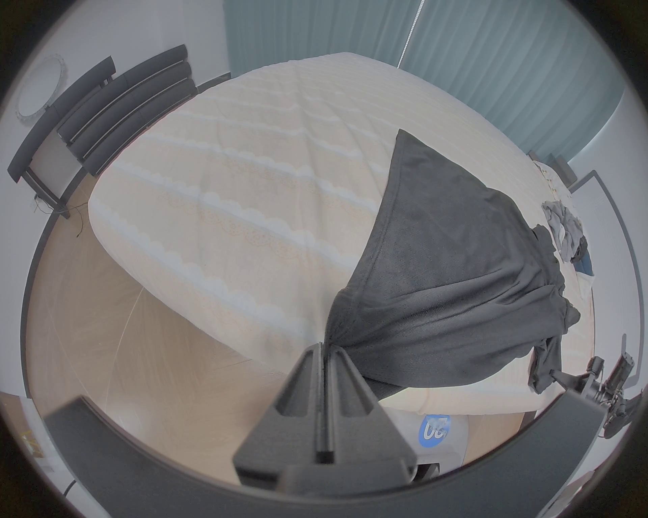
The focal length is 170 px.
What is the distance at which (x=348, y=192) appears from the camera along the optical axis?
0.632 ft

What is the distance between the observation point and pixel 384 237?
0.18m

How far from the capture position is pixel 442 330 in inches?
5.71

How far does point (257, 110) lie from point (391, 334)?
38.1 cm

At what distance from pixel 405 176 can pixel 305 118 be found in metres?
0.18

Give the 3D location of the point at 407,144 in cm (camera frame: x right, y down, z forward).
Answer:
(13.9, -18.8, 24.1)

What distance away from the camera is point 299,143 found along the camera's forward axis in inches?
8.28

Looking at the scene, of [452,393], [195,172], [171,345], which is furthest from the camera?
[171,345]

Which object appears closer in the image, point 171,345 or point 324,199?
point 324,199

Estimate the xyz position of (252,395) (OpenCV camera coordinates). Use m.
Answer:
(-0.218, 0.421, 0.431)

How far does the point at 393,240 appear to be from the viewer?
17.6 centimetres

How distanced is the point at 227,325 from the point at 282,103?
366mm

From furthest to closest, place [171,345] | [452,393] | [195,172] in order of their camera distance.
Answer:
[171,345], [195,172], [452,393]

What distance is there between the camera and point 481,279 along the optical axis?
0.524 ft

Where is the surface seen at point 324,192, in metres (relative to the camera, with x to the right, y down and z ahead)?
(0.002, -0.073, 0.188)

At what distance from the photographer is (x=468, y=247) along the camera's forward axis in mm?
191

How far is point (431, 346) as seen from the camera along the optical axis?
0.14 meters

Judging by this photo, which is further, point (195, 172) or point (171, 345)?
point (171, 345)

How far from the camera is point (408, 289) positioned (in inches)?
6.20

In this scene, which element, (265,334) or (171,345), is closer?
(265,334)

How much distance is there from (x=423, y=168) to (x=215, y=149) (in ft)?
1.00

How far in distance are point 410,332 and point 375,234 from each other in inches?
4.03

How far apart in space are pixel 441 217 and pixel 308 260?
184 mm
